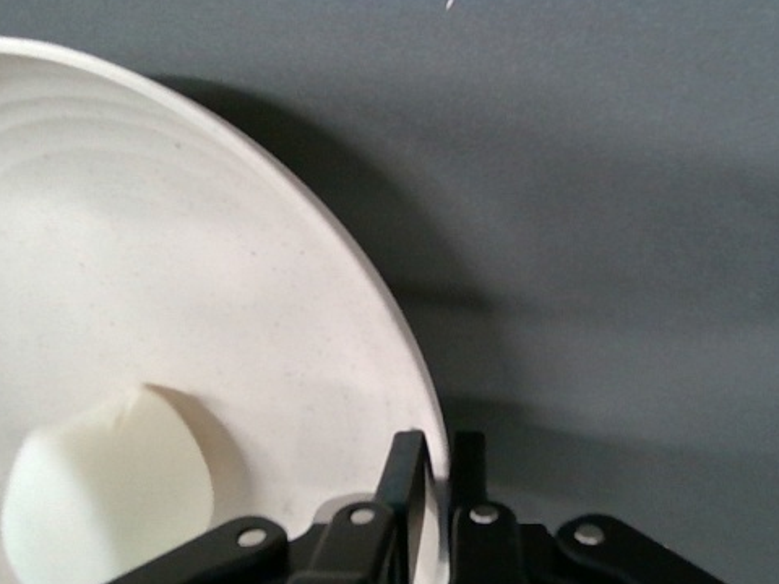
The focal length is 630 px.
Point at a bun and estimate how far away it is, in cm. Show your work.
Position in the image: (107, 489)
Edges: (2, 541), (196, 443)
Span in pixels = sqrt((196 - 2)^2 + (541 - 443)^2) = 217 px
True span: about 5.9 cm
Distance from the camera = focal length * true span / span in pixels = 630 * 5.9 / 217 = 17.1 cm
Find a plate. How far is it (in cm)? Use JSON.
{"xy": [156, 255], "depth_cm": 16.3}
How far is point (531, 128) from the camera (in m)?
0.141
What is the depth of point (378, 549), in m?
0.112
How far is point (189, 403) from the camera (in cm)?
18.2
